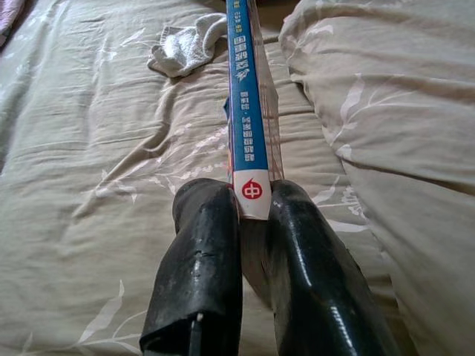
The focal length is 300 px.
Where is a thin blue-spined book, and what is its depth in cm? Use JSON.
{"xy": [248, 111], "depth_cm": 11.0}
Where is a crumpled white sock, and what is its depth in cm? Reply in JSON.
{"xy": [185, 47], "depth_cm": 60.4}
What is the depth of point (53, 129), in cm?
54.5
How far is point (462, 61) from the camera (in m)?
0.334
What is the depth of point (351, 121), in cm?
35.3
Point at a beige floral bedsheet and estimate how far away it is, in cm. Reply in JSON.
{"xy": [111, 186], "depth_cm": 44.8}
